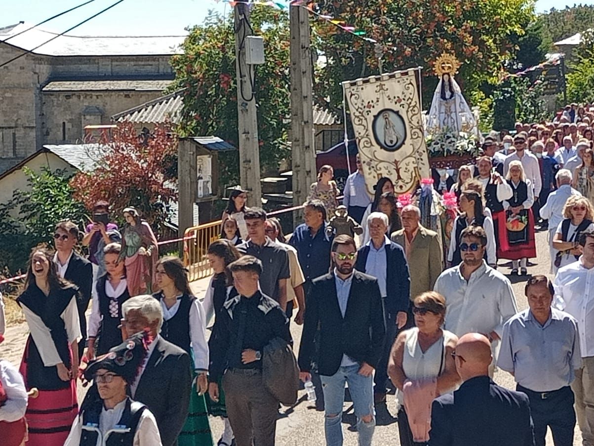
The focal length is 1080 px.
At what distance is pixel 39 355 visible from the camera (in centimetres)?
781

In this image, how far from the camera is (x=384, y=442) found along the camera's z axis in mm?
8147

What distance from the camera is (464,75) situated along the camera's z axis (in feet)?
113

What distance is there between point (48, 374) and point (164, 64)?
72509mm

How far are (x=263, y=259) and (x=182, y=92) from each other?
833 inches

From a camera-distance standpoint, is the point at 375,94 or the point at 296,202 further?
the point at 296,202

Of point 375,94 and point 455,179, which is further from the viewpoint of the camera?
point 455,179

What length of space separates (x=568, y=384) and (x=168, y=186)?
56.4 feet

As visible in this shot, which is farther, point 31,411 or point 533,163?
point 533,163

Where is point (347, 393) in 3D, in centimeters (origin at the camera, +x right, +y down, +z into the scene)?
(44, 148, 942)

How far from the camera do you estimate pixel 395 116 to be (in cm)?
1409

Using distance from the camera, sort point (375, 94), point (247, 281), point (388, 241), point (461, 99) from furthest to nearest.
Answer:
point (461, 99) > point (375, 94) > point (388, 241) > point (247, 281)

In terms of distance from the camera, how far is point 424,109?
3493 cm

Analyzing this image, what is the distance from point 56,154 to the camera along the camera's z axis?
28.0 meters

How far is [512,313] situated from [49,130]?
73.9 meters

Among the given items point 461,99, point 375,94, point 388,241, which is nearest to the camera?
point 388,241

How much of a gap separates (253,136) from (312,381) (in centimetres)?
735

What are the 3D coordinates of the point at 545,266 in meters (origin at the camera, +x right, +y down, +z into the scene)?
(3.55, 0.62, 15.49)

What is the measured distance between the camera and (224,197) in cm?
2594

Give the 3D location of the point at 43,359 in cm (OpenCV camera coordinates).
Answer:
(-184, 99, 779)

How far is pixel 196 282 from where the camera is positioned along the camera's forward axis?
16193 millimetres

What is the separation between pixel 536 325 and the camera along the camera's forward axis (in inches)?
264

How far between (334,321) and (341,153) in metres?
19.2
